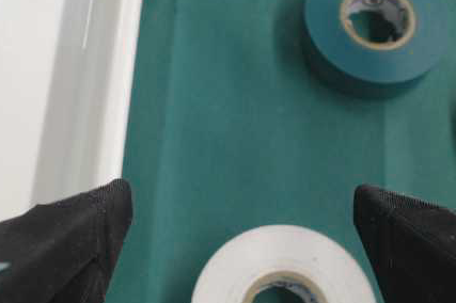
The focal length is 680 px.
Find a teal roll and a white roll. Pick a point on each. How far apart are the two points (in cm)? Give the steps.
Teal roll: at (374, 14), depth: about 34.9 cm
White roll: at (293, 258), depth: about 28.0 cm
Offset across the image: about 12.6 cm
Depth offset = 34.9 - 28.0 = 6.9 cm
Straight-line distance = sqrt(offset across the image^2 + depth offset^2) = sqrt(12.6^2 + 6.9^2) = 14.4 cm
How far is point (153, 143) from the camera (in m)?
0.31
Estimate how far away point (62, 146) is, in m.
0.30
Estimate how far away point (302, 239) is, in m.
0.28
